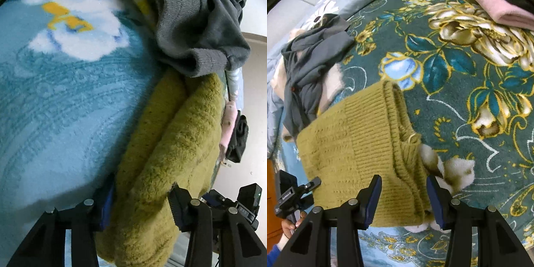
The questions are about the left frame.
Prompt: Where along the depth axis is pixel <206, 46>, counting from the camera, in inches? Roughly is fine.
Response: 8in.

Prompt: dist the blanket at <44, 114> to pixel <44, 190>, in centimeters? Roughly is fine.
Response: 11cm.

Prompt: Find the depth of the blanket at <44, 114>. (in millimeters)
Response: 146mm.

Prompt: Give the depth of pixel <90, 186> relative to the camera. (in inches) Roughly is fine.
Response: 8in.

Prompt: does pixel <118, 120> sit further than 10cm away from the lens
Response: Yes.

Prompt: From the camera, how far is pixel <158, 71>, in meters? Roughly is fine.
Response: 0.28m.

